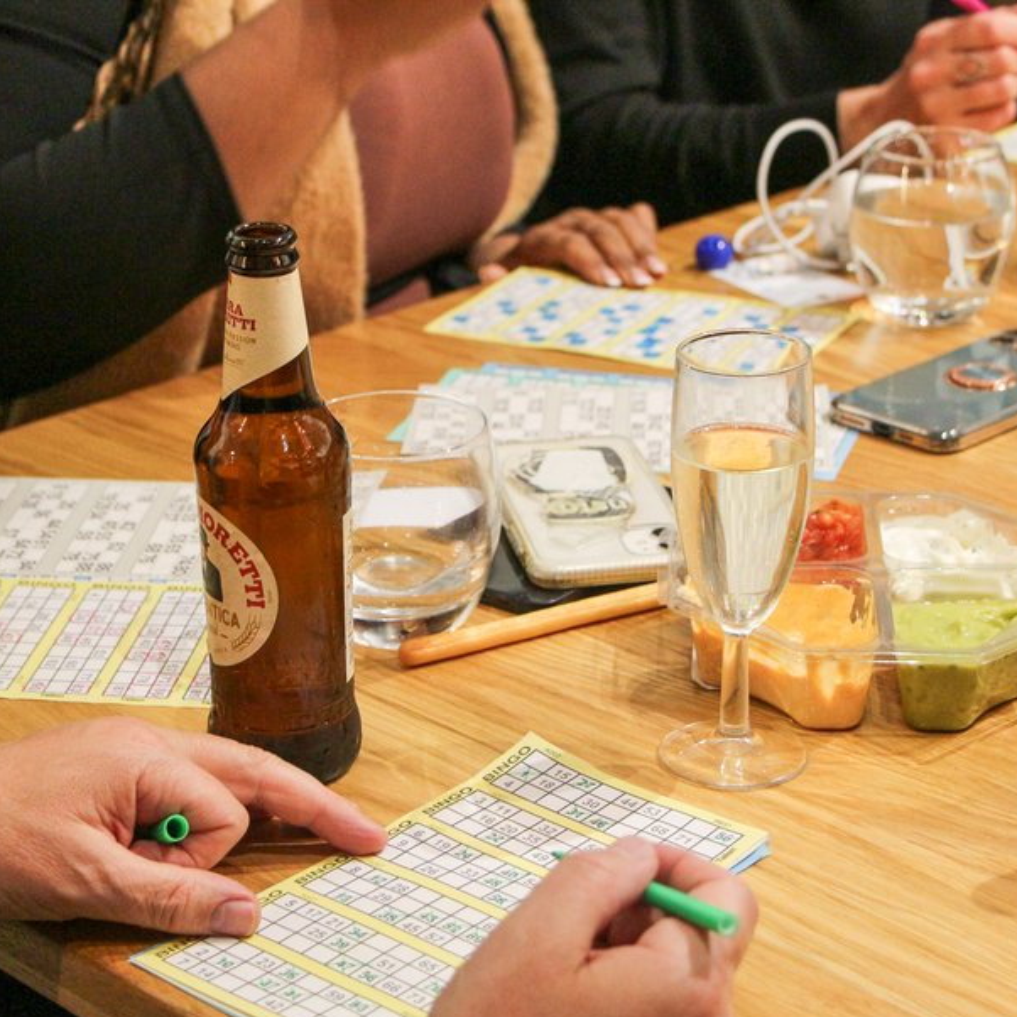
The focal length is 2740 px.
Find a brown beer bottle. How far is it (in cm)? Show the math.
Pixel: (277, 522)
Opposite edges: (252, 223), (298, 766)
Apparent size = √((298 − 252)² + (766 − 223)²) = 545 px
Real size ≈ 21.3 cm
Depth = focal length × real size ÷ apparent size = 2740 × 21.3 ÷ 545 = 107.1 cm
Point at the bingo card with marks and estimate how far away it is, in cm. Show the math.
Pixel: (421, 906)
Opposite edges: (218, 1007), (654, 794)
Apparent size = √((654 − 218)² + (1007 − 794)²) = 485 px
Real size ≈ 18.2 cm
Depth = focal length × real size ÷ apparent size = 2740 × 18.2 ÷ 485 = 102.8 cm
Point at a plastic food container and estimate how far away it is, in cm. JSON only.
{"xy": [906, 612], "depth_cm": 115.6}
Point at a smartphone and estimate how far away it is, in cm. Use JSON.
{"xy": [975, 391], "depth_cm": 145.9}
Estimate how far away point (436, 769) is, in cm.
112.0
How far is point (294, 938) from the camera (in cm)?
101.5
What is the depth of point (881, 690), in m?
1.175
